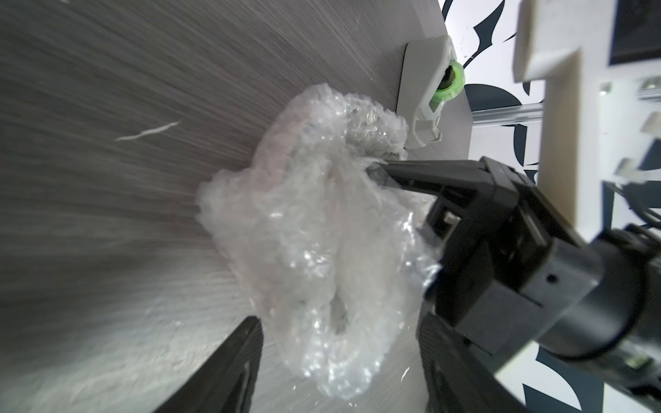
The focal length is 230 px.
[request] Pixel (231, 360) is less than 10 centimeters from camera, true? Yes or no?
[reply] Yes
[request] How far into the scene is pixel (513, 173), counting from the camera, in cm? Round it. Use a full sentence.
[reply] From the lens, pixel (513, 173) is about 11 centimeters away.
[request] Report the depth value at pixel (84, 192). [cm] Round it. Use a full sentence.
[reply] Pixel (84, 192) lies at roughly 8 centimeters from the camera.
